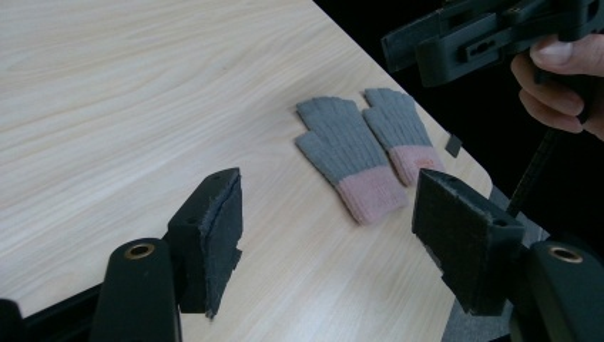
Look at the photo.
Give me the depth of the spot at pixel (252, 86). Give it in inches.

About 13.6 inches

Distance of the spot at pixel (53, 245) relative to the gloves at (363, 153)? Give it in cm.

About 28.6 centimeters

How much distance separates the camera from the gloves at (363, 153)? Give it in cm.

About 35.2 centimeters

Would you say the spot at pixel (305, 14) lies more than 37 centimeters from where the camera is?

Yep

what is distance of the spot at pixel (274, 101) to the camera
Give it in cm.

About 34.8 centimeters

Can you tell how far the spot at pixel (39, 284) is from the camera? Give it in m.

About 0.186 meters

